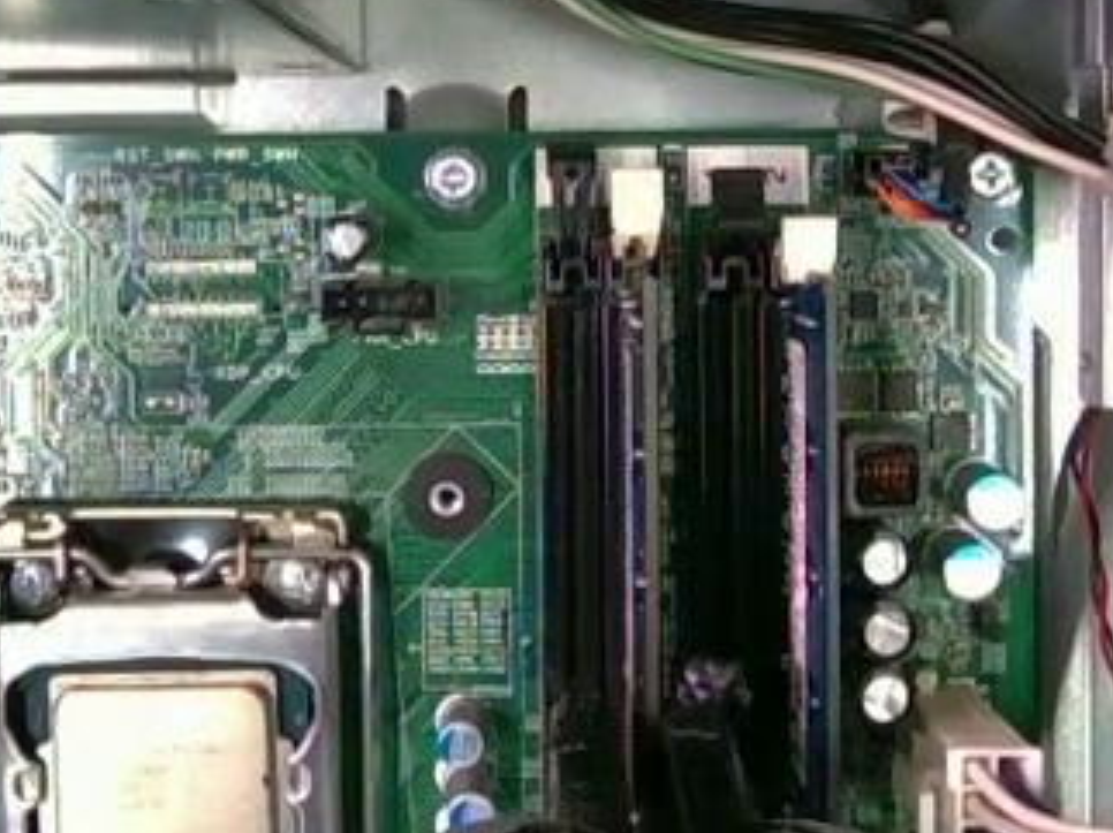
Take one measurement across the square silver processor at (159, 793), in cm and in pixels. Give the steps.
Actual span ~ 3.1 cm
Endpoints: (46, 793), (278, 793)
Span in pixels = 278 - 46 = 232 px
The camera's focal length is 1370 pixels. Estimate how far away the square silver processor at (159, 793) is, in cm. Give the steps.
Depth = focal length * actual span / span in pixels = 1370 * 3.1 / 232 = 18.3 cm
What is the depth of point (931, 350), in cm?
18.7
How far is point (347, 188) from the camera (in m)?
0.186
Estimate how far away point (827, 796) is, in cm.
17.3
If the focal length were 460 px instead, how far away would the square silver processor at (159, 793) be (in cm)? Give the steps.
Depth = focal length * actual span / span in pixels = 460 * 3.1 / 232 = 6.1 cm
